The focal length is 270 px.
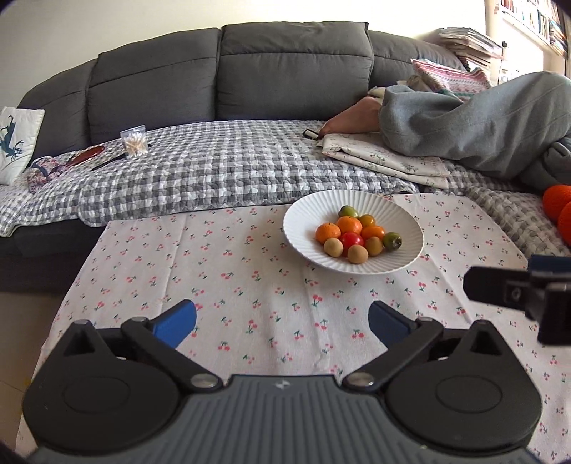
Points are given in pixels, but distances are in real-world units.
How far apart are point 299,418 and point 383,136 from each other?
27.26 inches

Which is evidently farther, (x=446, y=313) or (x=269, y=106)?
(x=269, y=106)

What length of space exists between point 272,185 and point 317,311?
27.5 centimetres

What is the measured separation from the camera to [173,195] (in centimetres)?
48.5

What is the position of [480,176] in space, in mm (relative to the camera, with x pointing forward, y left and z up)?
(546, -528, 168)

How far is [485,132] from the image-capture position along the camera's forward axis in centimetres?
47.2

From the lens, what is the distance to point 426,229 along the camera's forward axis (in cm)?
43.5

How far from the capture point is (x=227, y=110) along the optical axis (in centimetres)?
88.2

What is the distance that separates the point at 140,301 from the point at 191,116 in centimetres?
77.4

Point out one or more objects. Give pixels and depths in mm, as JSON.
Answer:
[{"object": "white ribbed plate", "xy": [307, 218], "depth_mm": 426}, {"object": "checked quilt", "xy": [221, 171], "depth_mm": 509}, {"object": "cotton-swab bag", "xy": [135, 142], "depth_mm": 591}, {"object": "grey sofa", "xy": [286, 68], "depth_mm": 813}]

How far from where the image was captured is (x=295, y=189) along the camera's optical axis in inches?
19.78

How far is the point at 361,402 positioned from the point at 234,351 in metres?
0.249

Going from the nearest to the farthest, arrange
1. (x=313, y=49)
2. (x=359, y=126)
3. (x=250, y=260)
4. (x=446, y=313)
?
(x=446, y=313)
(x=250, y=260)
(x=359, y=126)
(x=313, y=49)

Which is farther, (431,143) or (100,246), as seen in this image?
(431,143)

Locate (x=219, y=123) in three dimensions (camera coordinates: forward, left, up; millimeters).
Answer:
(837, 216, 400)

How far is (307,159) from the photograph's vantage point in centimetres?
55.0

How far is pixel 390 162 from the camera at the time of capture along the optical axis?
20.89 inches

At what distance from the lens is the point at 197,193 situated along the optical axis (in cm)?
48.9
